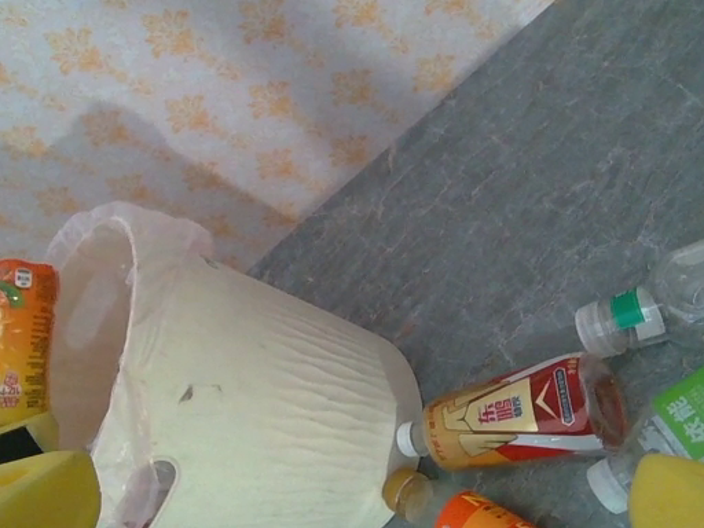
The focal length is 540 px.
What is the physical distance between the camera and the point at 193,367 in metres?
0.337

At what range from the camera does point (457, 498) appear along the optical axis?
1.328 feet

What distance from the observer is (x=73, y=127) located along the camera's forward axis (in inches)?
23.85

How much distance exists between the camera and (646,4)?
0.481 m

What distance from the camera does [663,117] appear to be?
435mm

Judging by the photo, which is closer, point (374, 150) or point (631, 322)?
point (631, 322)

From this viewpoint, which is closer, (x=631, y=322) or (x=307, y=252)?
(x=631, y=322)

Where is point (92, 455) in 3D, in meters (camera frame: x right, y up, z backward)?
(-0.141, -0.104, -0.290)

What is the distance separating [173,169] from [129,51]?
0.159m

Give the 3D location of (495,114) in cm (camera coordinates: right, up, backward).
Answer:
(15.4, 15.9, -57.3)

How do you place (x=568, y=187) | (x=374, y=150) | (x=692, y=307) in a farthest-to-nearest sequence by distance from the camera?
(x=374, y=150) > (x=568, y=187) > (x=692, y=307)

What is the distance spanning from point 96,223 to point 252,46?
252mm

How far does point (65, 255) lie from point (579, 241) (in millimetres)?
445

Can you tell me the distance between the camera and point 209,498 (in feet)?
1.145

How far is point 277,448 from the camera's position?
14.88 inches

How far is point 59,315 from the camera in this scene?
19.51 inches

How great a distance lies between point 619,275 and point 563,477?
16.2 centimetres

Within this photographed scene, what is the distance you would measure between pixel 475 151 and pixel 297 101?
0.210 meters

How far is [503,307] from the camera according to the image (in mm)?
487

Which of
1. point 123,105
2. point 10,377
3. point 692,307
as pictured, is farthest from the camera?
point 123,105

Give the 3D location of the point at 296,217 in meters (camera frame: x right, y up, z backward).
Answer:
(-0.079, 0.066, -0.774)

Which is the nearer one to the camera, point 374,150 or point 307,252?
point 374,150

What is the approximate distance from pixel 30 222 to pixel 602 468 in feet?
2.344
